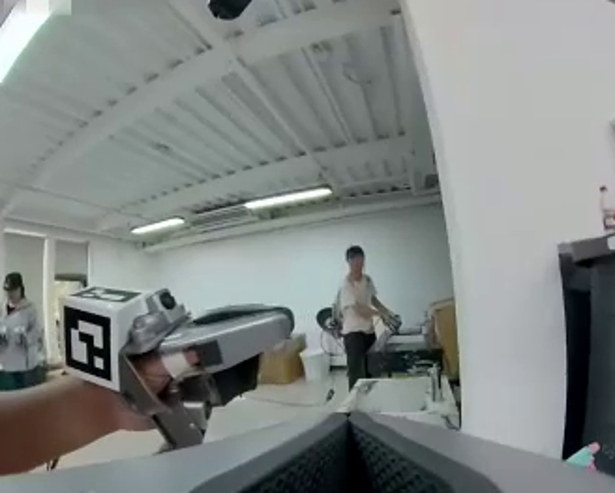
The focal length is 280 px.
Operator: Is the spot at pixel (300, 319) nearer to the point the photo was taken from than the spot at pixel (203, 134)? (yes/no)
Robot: No
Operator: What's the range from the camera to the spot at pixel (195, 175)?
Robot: Around 3.65 metres
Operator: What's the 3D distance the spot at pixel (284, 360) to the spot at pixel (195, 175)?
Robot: Around 2.76 metres
